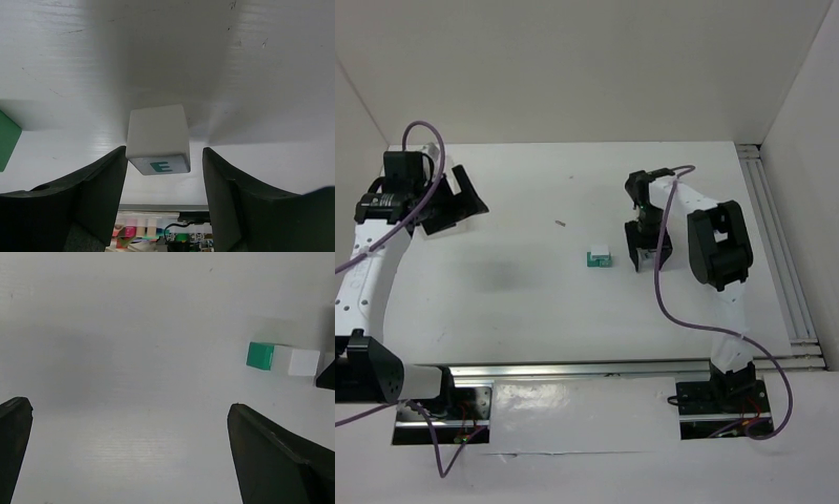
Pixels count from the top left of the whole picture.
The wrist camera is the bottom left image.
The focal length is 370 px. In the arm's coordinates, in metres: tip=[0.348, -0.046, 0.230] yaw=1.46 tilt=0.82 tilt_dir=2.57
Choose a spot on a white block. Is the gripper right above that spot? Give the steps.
White block: at (303, 361)
Going straight down, the gripper lands at: (36, 349)
Offset right in the picture ≈ 0.283 m
Offset up in the picture ≈ -0.019 m
Picture right, in the arm's axes = (cos(yaw), sin(yaw)) = (cos(1.46), sin(1.46)) = (0.111, 0.994)
Picture up, in the arm's axes = (-sin(yaw), cos(yaw)) = (-0.994, 0.111)
Move = offset right × picture right + offset up × picture up = 0.283 × (0.111, 0.994) + (-0.019) × (-0.994, 0.111) = (0.050, 0.279) m
New position = tip + move = (0.348, -0.046) + (0.050, 0.279) = (0.398, 0.233) m
Length of the move = √(0.050² + 0.279²) = 0.283 m
Lined up (within 0.02 m)? 0.283 ≥ 0.02, so no
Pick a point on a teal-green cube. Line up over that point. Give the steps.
Teal-green cube: at (261, 356)
Going straight down, the gripper lands at: (36, 349)
Offset right in the picture ≈ 0.255 m
Offset up in the picture ≈ -0.016 m
Picture right, in the arm's axes = (cos(yaw), sin(yaw)) = (cos(1.46), sin(1.46)) = (0.111, 0.994)
Picture up, in the arm's axes = (-sin(yaw), cos(yaw)) = (-0.994, 0.111)
Move = offset right × picture right + offset up × picture up = 0.255 × (0.111, 0.994) + (-0.016) × (-0.994, 0.111) = (0.044, 0.252) m
New position = tip + move = (0.348, -0.046) + (0.044, 0.252) = (0.392, 0.206) m
Length of the move = √(0.044² + 0.252²) = 0.256 m
Lined up already (within 0.02 m)? 0.256 ≥ 0.02, so no
